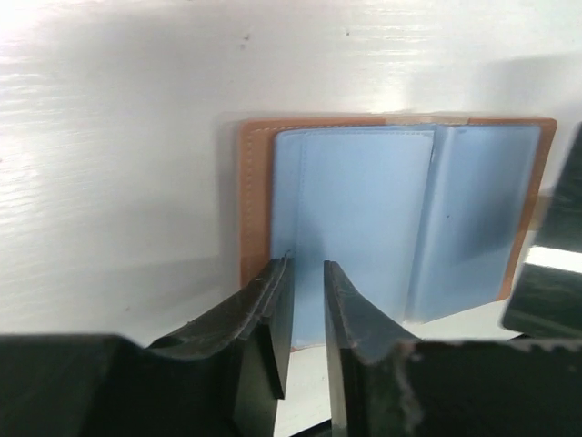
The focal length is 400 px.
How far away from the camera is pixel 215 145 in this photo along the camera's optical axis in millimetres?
135

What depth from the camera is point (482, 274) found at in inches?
7.93

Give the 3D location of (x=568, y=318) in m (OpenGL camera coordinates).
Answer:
(0.111, -0.040, -0.148)

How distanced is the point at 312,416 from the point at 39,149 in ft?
0.588

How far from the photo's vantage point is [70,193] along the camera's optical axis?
126 millimetres

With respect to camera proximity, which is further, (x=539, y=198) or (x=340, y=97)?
(x=539, y=198)

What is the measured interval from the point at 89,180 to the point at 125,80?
3.3 cm

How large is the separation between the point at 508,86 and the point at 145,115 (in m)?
0.152

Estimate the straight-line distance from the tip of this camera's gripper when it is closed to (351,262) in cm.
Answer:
2.7

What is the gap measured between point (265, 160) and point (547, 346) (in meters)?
0.116

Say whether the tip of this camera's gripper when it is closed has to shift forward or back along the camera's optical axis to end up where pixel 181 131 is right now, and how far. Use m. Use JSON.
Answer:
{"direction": "back", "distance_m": 0.020}

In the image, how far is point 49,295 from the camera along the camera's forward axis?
0.136 m

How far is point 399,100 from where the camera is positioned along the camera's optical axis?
15.3 cm

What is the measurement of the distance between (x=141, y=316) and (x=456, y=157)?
0.469ft

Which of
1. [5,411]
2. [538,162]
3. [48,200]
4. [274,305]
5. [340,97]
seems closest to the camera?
[5,411]

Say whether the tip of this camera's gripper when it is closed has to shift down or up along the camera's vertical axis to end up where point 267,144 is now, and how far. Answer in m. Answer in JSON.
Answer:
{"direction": "up", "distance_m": 0.044}

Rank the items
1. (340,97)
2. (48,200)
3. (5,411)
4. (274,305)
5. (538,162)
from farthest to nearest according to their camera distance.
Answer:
(538,162), (340,97), (48,200), (274,305), (5,411)

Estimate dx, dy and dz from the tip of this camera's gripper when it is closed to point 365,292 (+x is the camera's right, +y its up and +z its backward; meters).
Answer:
(0.028, -0.015, -0.028)

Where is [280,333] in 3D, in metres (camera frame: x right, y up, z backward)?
(-0.003, -0.032, -0.110)

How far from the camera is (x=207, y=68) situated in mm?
125

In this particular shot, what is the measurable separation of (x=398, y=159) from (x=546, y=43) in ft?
0.298

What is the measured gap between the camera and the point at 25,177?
0.393ft

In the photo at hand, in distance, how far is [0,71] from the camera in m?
0.108

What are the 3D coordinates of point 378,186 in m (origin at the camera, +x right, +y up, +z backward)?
(0.035, 0.013, -0.157)

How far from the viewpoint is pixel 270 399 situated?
3.77 inches

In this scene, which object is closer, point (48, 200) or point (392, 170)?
point (48, 200)
